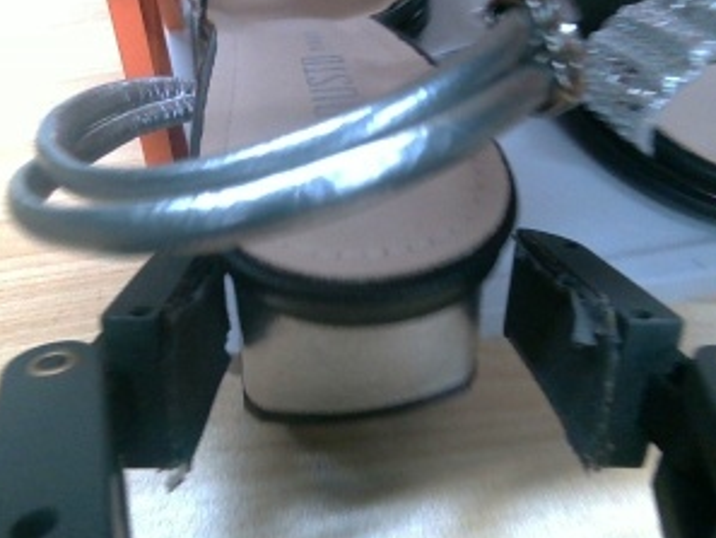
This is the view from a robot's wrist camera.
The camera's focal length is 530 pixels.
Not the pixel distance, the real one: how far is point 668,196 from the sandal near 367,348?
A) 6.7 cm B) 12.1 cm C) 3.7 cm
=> B)
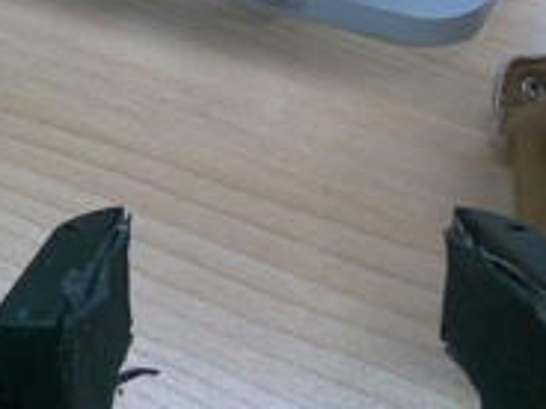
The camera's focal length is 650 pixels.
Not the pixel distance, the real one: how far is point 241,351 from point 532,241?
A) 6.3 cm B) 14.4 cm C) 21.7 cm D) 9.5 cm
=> D)
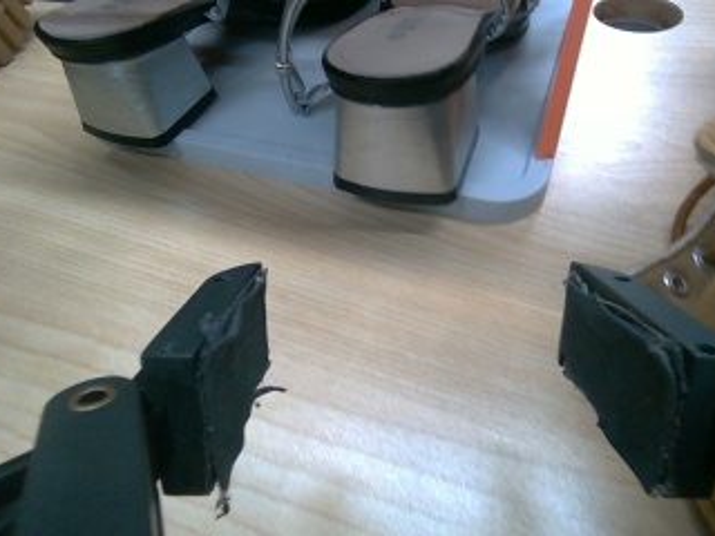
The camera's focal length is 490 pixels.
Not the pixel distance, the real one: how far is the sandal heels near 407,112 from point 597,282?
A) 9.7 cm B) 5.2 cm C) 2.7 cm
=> A)
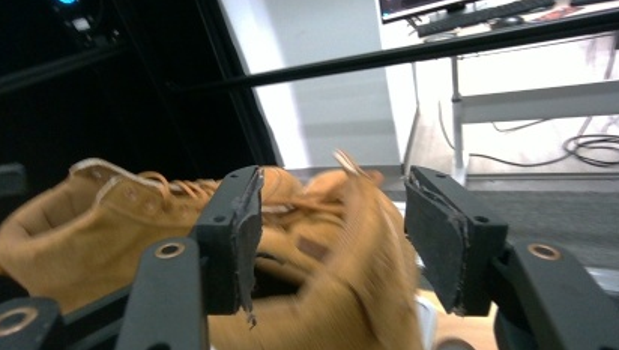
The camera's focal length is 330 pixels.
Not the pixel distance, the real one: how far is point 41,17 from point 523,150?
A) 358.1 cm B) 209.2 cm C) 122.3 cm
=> B)
